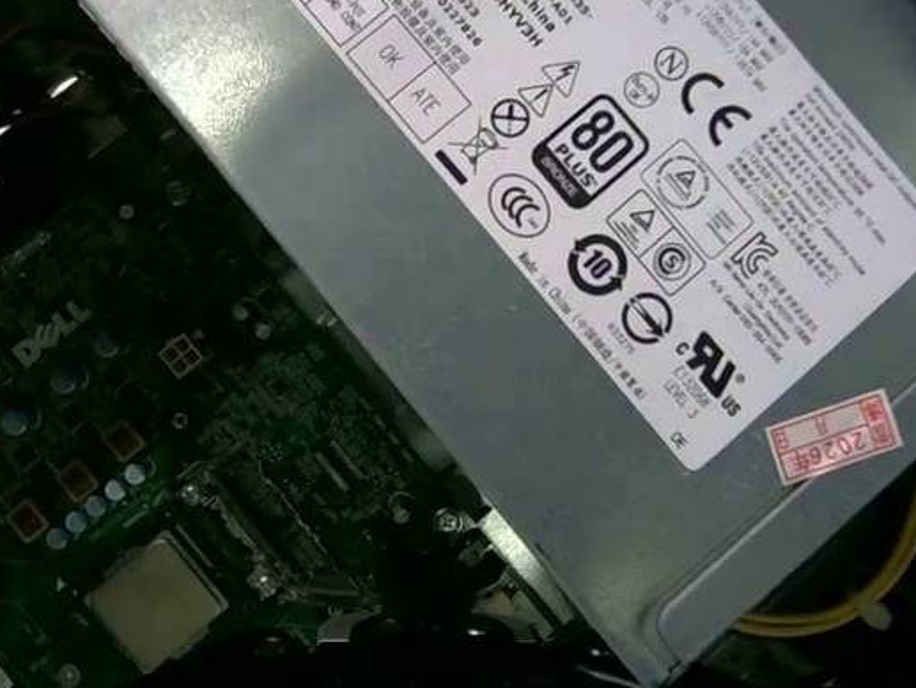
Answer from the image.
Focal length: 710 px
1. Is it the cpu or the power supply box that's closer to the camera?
The power supply box.
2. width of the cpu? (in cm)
3.2 cm.
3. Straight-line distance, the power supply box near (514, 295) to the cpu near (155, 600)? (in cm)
17.8 cm.
